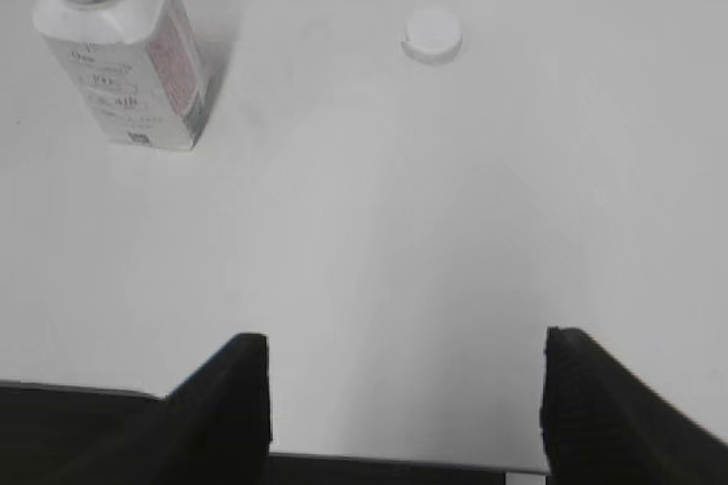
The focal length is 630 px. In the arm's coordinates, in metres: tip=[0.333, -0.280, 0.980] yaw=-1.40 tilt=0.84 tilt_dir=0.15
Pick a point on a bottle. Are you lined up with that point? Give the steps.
Bottle: pixel (110, 16)
Where the gripper would land if lowered vertically: (396, 468)
Error right in the picture ≈ -0.131 m
Error up in the picture ≈ 0.191 m
Picture right, in the arm's axes = (cos(yaw), sin(yaw)) = (cos(-1.40), sin(-1.40)) = (0.170, -0.985)
Picture up, in the arm's axes = (-sin(yaw), cos(yaw)) = (0.985, 0.170)
Move = error right × picture right + error up × picture up = -0.131 × (0.170, -0.985) + 0.191 × (0.985, 0.170) = (0.166, 0.162) m
Goal = tip + move = (0.333, -0.280) + (0.166, 0.162) = (0.499, -0.118) m
Length of the move = √(0.166² + 0.162²) = 0.232 m
Lined up (within 0.02 m)? 0.232 ≥ 0.02, so no
